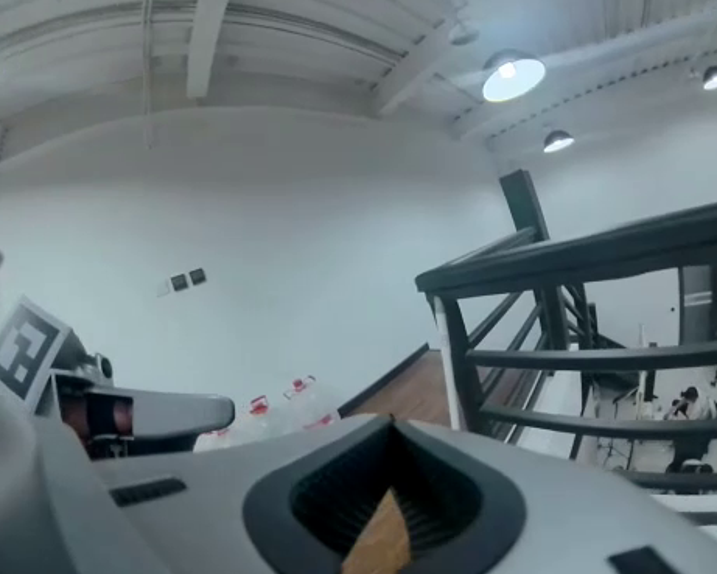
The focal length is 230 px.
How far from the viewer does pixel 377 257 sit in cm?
225.7

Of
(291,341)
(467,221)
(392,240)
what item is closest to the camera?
(291,341)

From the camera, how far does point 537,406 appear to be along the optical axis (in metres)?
0.910

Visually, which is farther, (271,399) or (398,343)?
(398,343)

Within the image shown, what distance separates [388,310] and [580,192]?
4936 millimetres

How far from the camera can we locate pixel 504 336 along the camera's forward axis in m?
3.426

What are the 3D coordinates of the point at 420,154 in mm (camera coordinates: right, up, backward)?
(808, 1815, -2891)

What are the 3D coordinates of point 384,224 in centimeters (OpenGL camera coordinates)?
(26.4, 64.3, -236.7)

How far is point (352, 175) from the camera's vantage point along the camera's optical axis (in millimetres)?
2237

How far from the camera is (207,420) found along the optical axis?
0.150 metres

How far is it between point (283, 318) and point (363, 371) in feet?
2.736

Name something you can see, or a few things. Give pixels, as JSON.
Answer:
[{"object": "railing", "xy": [641, 246]}]

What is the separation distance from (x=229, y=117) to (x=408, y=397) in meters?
2.759

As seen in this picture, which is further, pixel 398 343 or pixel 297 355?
pixel 398 343

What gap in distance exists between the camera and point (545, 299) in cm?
107.6

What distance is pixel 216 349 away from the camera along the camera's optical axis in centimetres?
147.3

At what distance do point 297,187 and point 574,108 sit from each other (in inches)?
221.48

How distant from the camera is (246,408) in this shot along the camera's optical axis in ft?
4.915
